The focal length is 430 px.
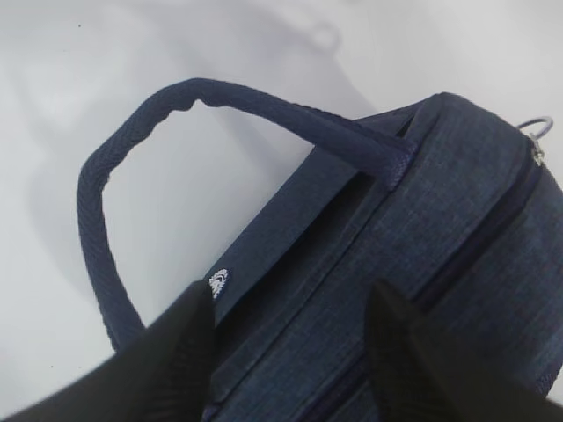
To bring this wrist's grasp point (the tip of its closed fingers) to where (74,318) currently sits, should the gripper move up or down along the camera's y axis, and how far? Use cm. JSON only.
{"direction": "down", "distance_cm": 5.4}

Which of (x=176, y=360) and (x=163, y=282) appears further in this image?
(x=163, y=282)

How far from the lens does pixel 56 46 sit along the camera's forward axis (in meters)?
0.316

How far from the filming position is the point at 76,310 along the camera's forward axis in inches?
12.62

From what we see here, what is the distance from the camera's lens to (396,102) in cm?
34.0

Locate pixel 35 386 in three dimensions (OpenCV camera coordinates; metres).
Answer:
(-0.180, 0.139, 0.319)

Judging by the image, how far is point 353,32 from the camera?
13.17 inches

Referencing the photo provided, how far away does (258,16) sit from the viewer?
0.327 meters

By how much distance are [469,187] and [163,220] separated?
0.231m

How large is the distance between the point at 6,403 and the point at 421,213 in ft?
1.094

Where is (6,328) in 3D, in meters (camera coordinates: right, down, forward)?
(-0.200, 0.096, 0.317)

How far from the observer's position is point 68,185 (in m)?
0.318

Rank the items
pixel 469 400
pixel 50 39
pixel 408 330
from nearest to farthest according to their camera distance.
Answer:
pixel 469 400 → pixel 408 330 → pixel 50 39

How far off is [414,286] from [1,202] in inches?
11.78

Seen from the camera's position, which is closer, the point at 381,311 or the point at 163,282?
the point at 381,311

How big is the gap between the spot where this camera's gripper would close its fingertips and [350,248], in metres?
0.040

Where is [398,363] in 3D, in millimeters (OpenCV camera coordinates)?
(24, 34, 90)

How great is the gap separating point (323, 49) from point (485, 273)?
0.753 feet

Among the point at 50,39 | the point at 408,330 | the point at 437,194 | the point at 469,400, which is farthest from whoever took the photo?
the point at 50,39

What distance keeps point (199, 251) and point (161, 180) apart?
60 mm

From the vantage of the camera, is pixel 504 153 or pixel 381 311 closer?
pixel 381 311

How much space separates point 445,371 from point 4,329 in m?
0.340

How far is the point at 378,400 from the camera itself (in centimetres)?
10.5

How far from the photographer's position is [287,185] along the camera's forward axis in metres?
0.315

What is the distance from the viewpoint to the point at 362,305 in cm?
15.2

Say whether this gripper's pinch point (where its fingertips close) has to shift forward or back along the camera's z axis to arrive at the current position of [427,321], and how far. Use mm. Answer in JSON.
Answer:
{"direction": "back", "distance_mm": 25}

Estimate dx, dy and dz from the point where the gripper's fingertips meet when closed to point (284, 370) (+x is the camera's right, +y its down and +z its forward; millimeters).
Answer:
(-2, 26, 33)
